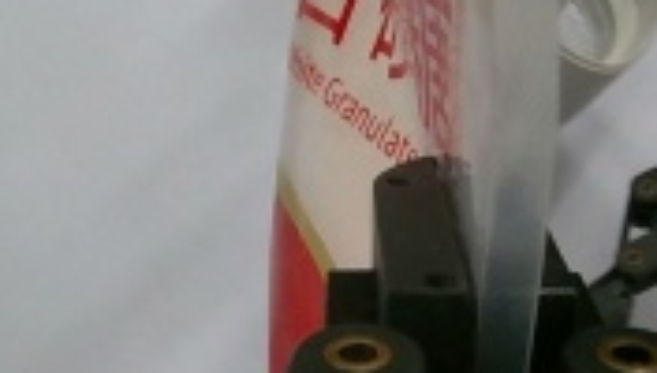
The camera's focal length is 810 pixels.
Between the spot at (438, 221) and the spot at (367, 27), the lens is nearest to the spot at (438, 221).
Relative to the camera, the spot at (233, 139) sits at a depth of 330 mm.
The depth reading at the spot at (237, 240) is 311 mm.
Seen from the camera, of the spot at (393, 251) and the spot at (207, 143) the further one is the spot at (207, 143).
